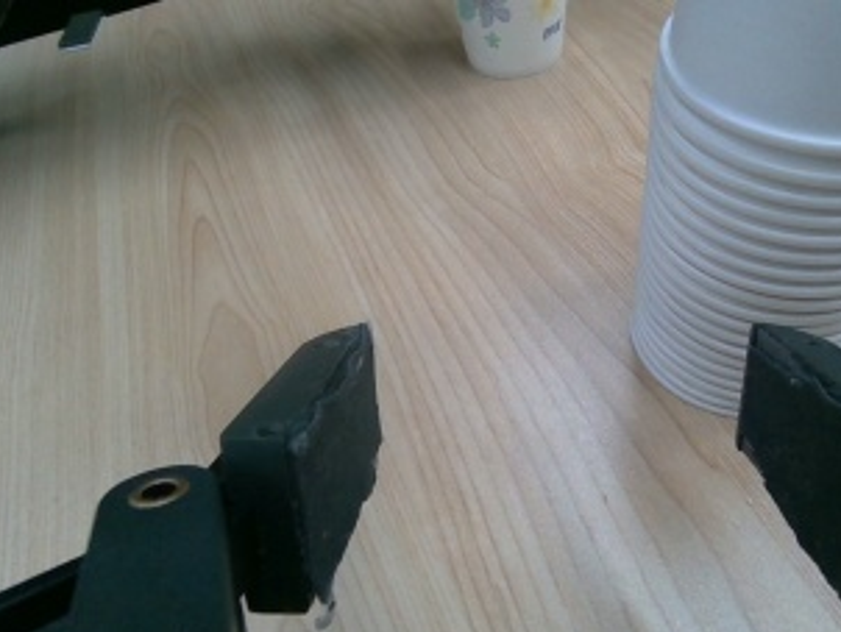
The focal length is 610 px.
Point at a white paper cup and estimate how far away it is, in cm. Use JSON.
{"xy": [513, 29], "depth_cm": 29.6}
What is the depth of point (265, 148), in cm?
30.3
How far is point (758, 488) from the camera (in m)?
0.17
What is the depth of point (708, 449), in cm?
18.4
